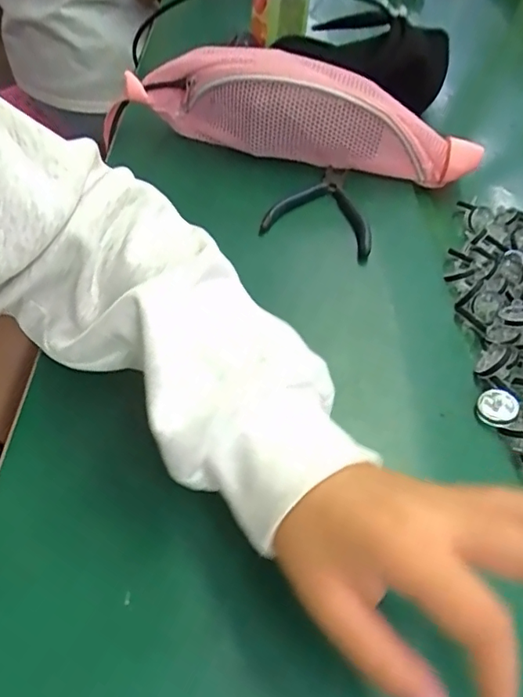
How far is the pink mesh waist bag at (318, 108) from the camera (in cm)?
51.2
